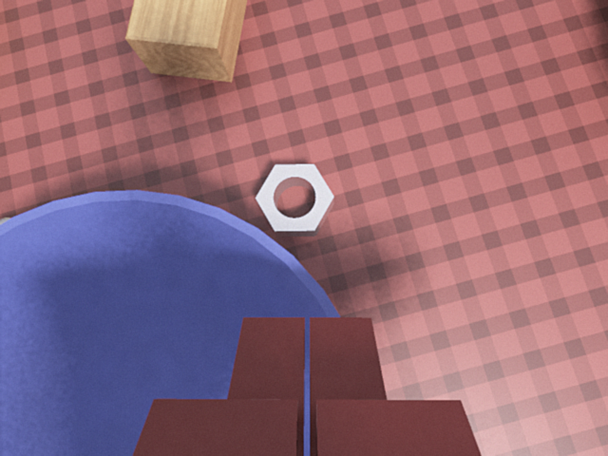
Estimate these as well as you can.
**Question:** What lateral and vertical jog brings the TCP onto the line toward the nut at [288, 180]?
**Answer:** left 0.007 m, then up 0.001 m

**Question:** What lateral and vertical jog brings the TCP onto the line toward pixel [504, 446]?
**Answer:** right 0.072 m, then down 0.080 m

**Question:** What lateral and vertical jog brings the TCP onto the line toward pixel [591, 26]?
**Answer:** right 0.118 m, then up 0.054 m

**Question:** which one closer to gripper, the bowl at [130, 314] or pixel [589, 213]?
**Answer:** the bowl at [130, 314]

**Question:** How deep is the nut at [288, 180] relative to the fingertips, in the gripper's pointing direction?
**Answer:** 0.091 m

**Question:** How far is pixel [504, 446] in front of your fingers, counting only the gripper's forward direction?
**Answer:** 0.037 m

